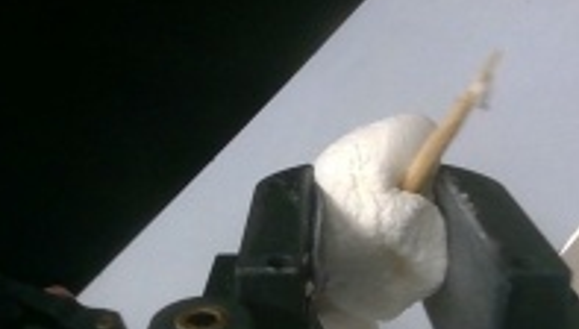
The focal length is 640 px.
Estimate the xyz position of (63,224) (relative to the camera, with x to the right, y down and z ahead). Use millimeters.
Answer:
(-363, 98, 1036)

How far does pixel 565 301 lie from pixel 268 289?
0.112 feet

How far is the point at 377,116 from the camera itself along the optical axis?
426 millimetres

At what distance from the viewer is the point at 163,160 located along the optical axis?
1.079 meters

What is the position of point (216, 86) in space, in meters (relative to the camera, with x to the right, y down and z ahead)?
(-0.122, -0.130, 1.086)

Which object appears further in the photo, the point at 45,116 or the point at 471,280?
the point at 45,116

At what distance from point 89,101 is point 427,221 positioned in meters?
0.976

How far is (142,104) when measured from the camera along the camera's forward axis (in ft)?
3.418

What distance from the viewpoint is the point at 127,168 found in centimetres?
105.9

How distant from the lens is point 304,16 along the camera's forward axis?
3.700ft

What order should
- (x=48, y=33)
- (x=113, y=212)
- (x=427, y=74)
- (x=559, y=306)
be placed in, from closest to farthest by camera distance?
(x=559, y=306) < (x=427, y=74) < (x=48, y=33) < (x=113, y=212)

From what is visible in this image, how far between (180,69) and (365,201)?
38.95 inches

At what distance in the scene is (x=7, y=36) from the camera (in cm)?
94.0

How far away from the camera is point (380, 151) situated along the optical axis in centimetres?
10.7

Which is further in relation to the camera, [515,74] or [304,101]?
[304,101]

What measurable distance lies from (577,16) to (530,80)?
5.3 centimetres

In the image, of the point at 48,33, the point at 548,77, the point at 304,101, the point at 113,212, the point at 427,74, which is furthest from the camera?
the point at 113,212

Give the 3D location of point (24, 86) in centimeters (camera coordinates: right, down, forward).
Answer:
(-39.2, -11.5, 96.4)

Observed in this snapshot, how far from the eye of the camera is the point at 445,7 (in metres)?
0.467

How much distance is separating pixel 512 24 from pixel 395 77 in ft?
0.277

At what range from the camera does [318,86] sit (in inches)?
19.82

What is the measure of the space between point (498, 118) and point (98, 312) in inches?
9.52

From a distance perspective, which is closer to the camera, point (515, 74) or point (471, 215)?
point (471, 215)
